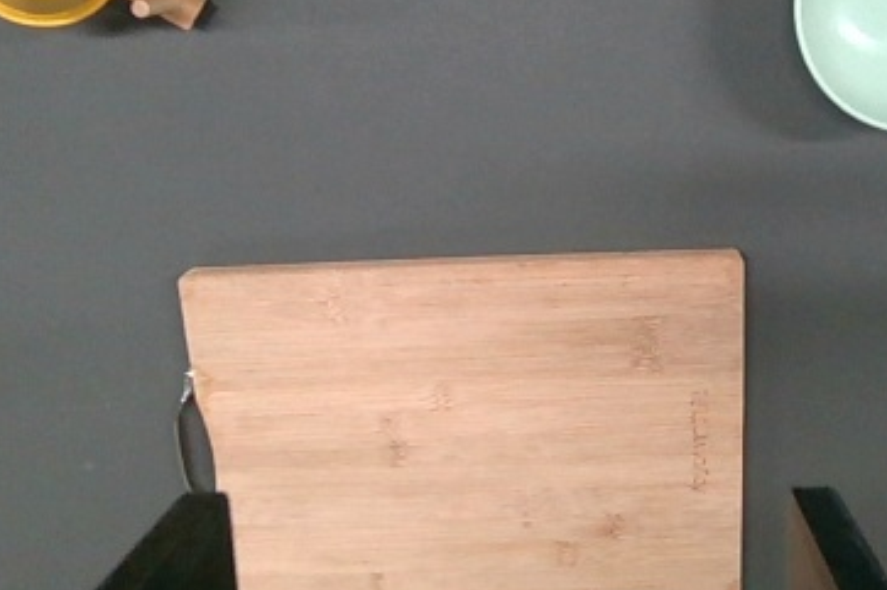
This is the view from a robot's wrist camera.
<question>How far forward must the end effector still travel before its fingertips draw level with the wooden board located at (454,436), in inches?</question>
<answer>Around 16.0 inches.</answer>
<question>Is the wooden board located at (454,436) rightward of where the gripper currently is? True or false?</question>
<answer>False.</answer>
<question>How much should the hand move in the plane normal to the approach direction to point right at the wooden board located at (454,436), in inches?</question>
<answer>2.5 inches to the left; 4.9 inches down.</answer>
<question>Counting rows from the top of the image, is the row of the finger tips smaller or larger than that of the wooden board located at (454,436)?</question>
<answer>Larger.</answer>
